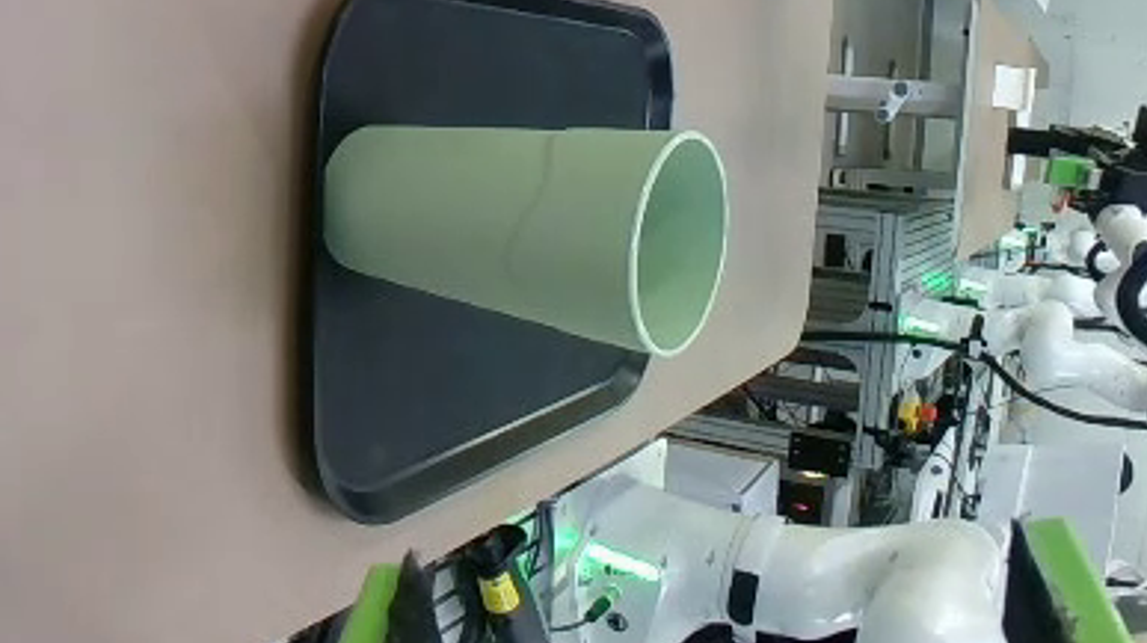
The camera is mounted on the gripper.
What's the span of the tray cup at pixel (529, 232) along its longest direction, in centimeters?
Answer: 17.0 cm
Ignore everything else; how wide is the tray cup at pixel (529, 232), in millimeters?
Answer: 72 mm
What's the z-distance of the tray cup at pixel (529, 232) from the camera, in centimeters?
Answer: 38.4 cm
